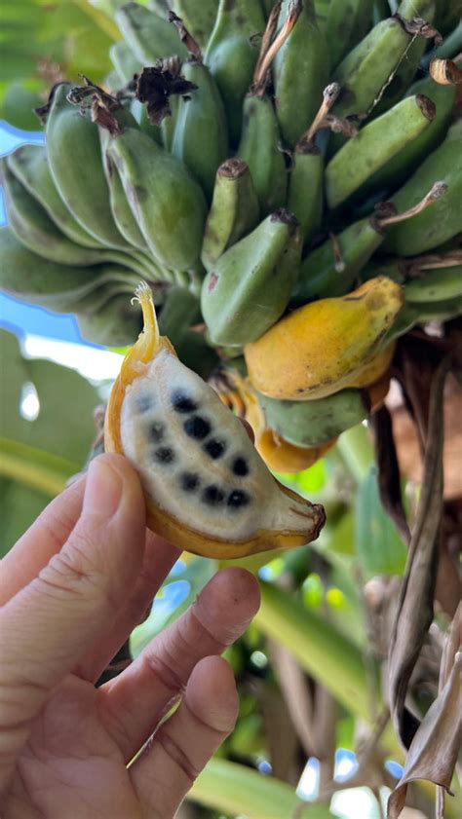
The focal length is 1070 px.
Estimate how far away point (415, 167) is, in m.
0.464
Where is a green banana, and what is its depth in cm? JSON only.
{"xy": [79, 168], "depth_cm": 46.0}
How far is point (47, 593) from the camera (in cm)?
36.7
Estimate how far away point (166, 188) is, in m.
0.432
